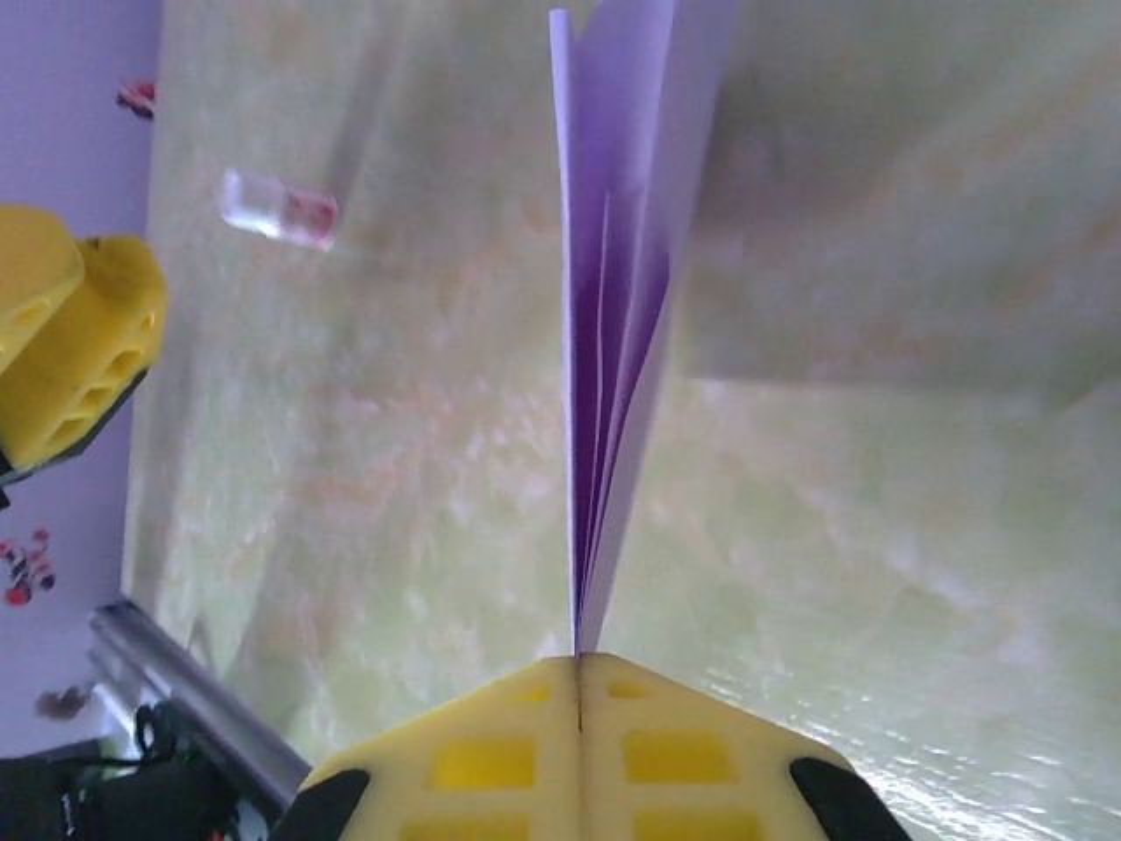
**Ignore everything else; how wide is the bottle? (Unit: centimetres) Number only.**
2.8

